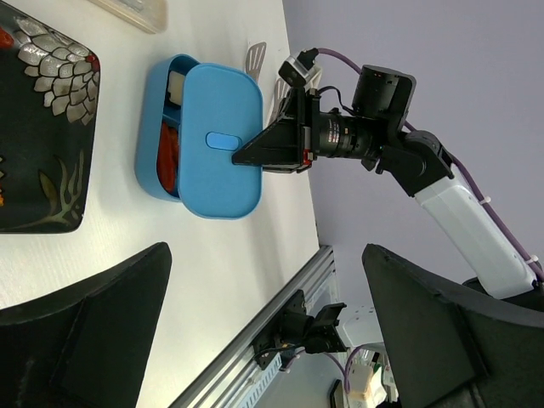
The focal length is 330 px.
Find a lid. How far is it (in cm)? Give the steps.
Pixel: (222, 108)
Endpoints: (219, 218), (221, 65)
Apparent span = √((221 - 219)² + (218 - 65)²) = 153 px
Real span ≈ 18.4 cm
Depth = focal length · real span / apparent span = 330 · 18.4 / 153 = 39.7 cm
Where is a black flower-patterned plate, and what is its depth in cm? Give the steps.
Pixel: (49, 74)
Endpoints: (50, 28), (50, 232)
Apparent span = 232 - 28 = 204 px
Real span ≈ 19.0 cm
Depth = focal length · real span / apparent span = 330 · 19.0 / 204 = 30.7 cm
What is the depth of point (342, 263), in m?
0.946
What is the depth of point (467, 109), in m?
0.675
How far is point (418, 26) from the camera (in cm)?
66.9
